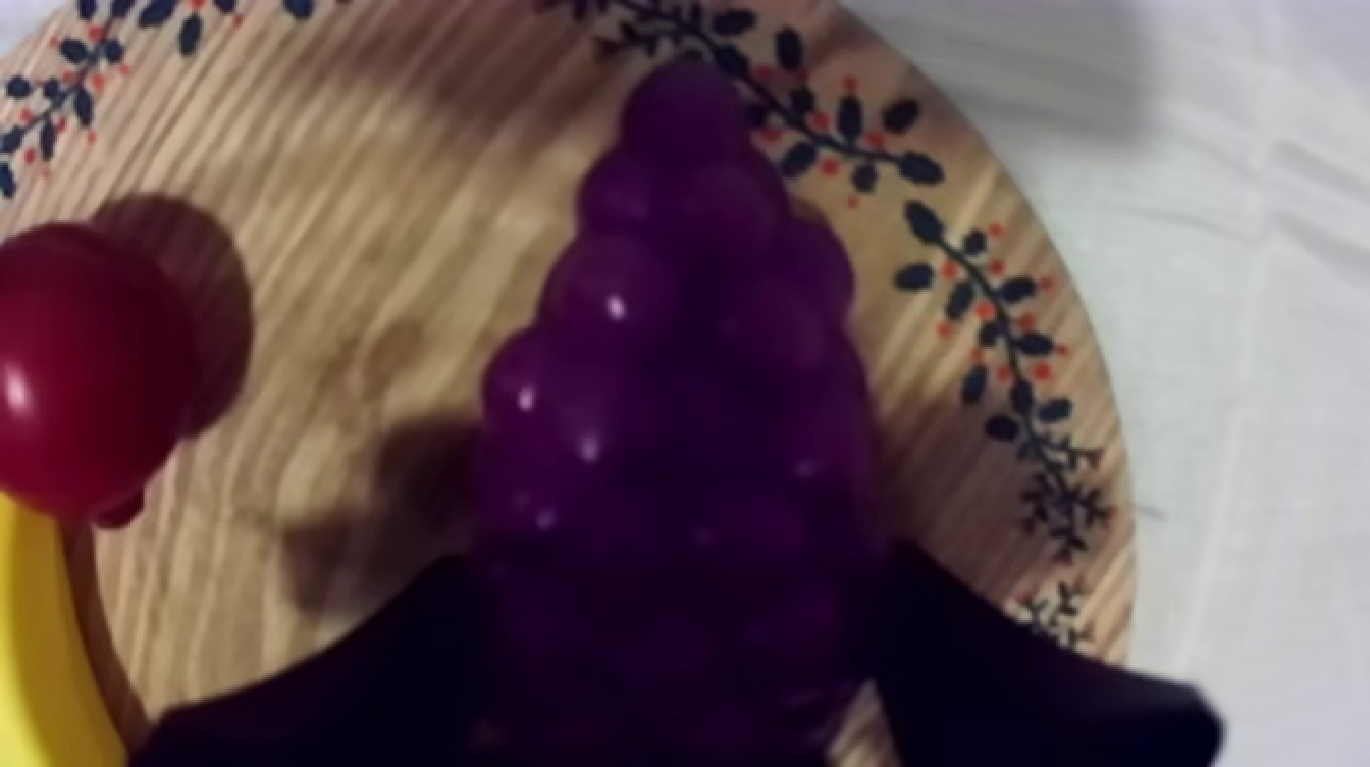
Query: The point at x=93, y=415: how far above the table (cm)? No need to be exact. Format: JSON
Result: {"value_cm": 4}
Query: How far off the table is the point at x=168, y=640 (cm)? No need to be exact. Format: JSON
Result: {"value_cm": 0}
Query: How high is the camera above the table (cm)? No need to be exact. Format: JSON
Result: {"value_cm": 14}
